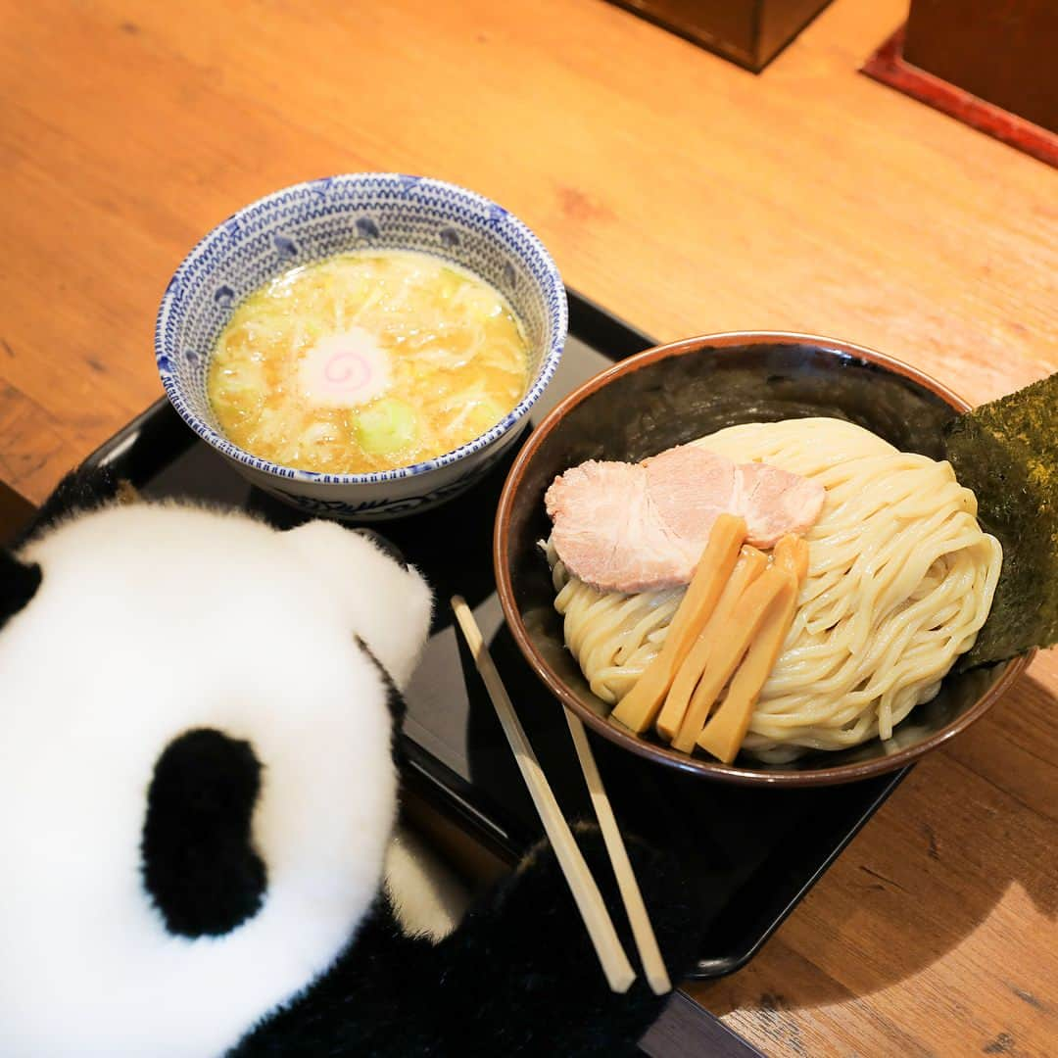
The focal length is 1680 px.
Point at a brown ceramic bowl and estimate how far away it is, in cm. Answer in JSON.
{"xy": [680, 417], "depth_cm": 72.3}
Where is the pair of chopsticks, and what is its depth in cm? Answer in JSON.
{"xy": [566, 837], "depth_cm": 62.5}
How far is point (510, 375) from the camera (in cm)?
74.9
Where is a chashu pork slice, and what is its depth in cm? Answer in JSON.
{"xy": [668, 514], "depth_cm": 66.2}
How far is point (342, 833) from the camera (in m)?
0.557
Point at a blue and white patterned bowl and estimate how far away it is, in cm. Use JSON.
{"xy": [326, 236], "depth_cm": 77.1}
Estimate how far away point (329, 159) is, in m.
0.922
